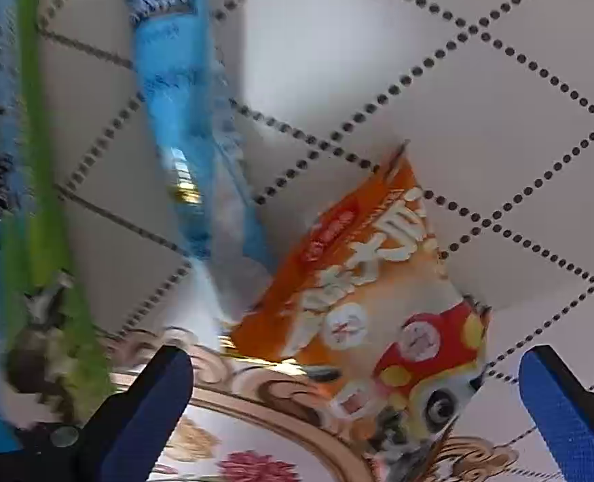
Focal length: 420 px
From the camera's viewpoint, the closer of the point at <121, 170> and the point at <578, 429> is the point at <578, 429>.
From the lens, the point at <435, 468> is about 0.148 m away.
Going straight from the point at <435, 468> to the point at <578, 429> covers 0.101 m.
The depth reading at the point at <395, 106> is 0.104 m.
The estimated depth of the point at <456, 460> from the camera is 0.146 m.
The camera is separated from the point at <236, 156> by 0.109 m.
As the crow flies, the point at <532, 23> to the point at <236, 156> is 0.090 m.
